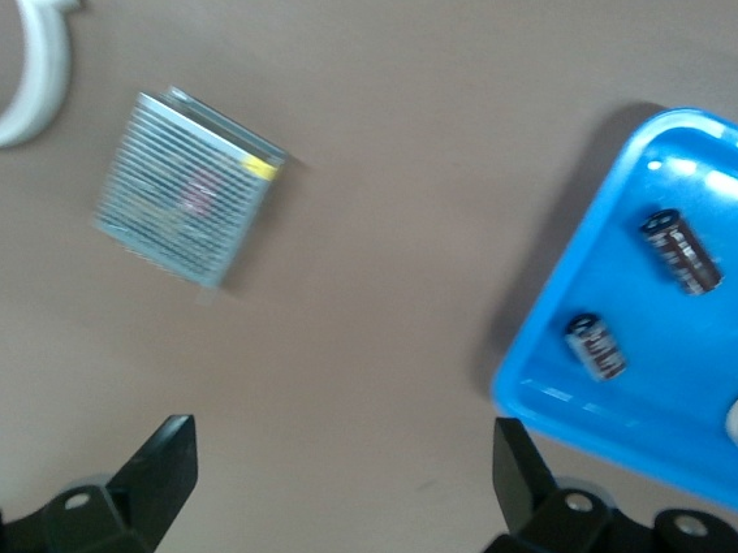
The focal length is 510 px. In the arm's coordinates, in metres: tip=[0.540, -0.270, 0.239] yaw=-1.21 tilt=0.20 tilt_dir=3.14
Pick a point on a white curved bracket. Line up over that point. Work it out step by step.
White curved bracket: at (43, 1)
Going straight down, the gripper lands at: (385, 247)
Offset right in the picture ~ -0.233 m
Offset up in the picture ~ 0.183 m
Picture right, in the arm's axes = (cos(yaw), sin(yaw)) = (cos(-1.21), sin(-1.21)) = (0.353, -0.936)
Picture up, in the arm's axes = (-sin(yaw), cos(yaw)) = (0.936, 0.353)
Move = offset right * picture right + offset up * picture up = -0.233 * (0.353, -0.936) + 0.183 * (0.936, 0.353) = (0.089, 0.283) m
New position = tip + move = (0.540, -0.270) + (0.089, 0.283) = (0.629, 0.013) m
Distance to move = sqrt(0.089**2 + 0.283**2) = 0.297 m
Already lined up (within 0.02 m)? 0.297 >= 0.02, so no
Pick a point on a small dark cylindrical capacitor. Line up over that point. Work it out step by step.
Small dark cylindrical capacitor: at (665, 229)
Going straight down, the gripper lands at: (385, 247)
Offset right in the picture ~ 0.198 m
Offset up in the picture ~ 0.020 m
Picture right, in the arm's axes = (cos(yaw), sin(yaw)) = (cos(-1.21), sin(-1.21)) = (0.353, -0.936)
Picture up, in the arm's axes = (-sin(yaw), cos(yaw)) = (0.936, 0.353)
Move = offset right * picture right + offset up * picture up = 0.198 * (0.353, -0.936) + 0.020 * (0.936, 0.353) = (0.089, -0.178) m
New position = tip + move = (0.540, -0.270) + (0.089, -0.178) = (0.629, -0.448) m
Distance to move = sqrt(0.089**2 + (-0.178)**2) = 0.199 m
Already lined up (within 0.02 m)? 0.199 >= 0.02, so no
